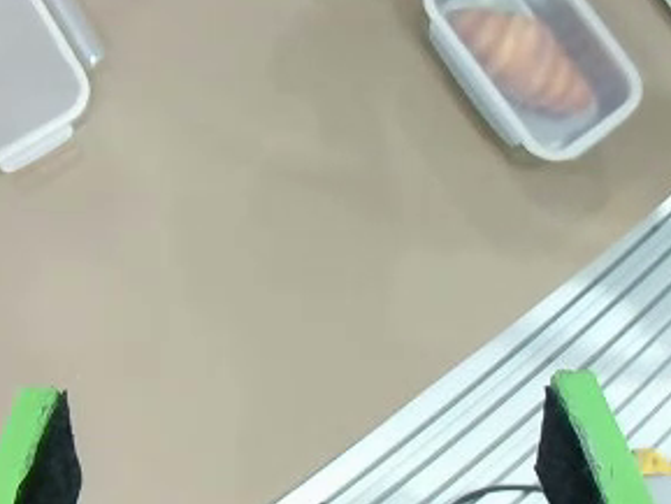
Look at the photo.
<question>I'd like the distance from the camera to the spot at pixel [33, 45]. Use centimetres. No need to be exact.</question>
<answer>I'd say 65 cm.</answer>
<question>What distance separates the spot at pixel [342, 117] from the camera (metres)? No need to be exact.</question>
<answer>That's 0.69 m.</answer>
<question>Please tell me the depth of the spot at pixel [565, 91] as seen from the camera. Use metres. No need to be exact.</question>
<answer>Its depth is about 0.71 m.</answer>
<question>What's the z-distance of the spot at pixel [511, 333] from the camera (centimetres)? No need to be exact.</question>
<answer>Approximately 83 cm.</answer>
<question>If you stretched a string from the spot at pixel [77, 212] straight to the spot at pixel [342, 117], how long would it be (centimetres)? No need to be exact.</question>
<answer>Just about 23 cm.</answer>
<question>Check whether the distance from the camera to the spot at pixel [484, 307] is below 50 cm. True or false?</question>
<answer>False</answer>
